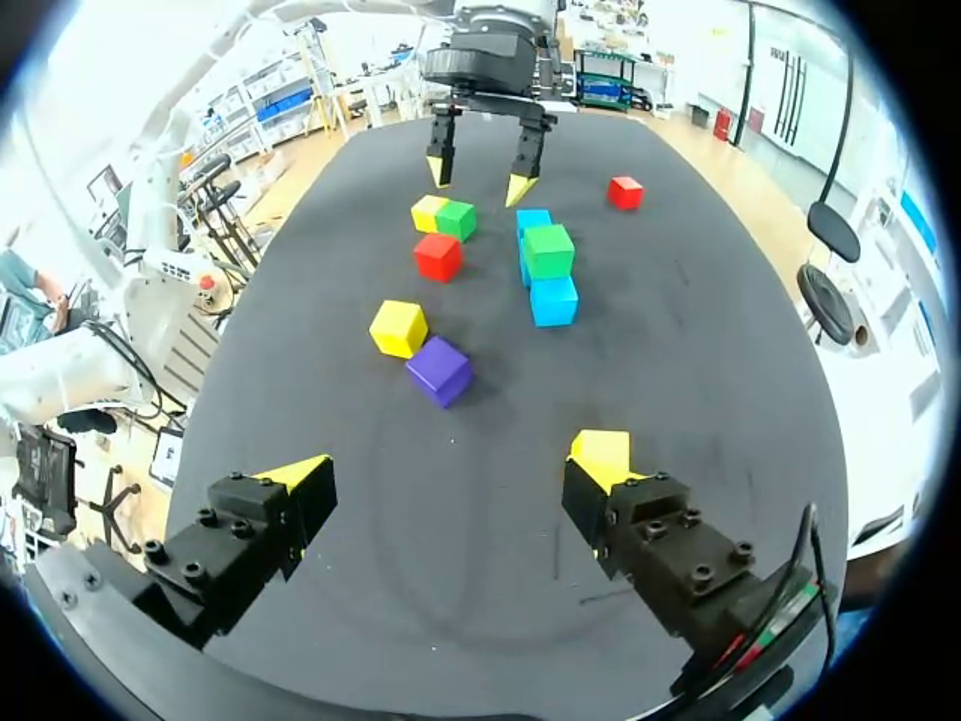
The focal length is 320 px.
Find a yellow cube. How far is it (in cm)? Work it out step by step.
Pixel: (398, 329)
Edge pixels: (387, 353), (412, 303)
Span in pixels = √((412 − 387)² + (353 − 303)²) = 56 px
Actual span ≈ 4.1 cm
Distance = focal length × actual span ÷ span in pixels = 320 × 4.1 ÷ 56 = 23.4 cm
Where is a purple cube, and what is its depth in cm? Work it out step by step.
Pixel: (439, 367)
Edge pixels: (422, 389), (459, 352)
Span in pixels = √((459 − 422)² + (389 − 352)²) = 52 px
Actual span ≈ 3.3 cm
Distance = focal length × actual span ÷ span in pixels = 320 × 3.3 ÷ 52 = 20.3 cm
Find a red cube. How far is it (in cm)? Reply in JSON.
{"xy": [439, 256], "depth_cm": 25.6}
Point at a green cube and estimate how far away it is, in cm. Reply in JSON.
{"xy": [548, 248], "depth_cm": 20.4}
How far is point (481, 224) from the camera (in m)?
0.320
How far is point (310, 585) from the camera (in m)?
0.153
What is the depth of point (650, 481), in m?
0.071
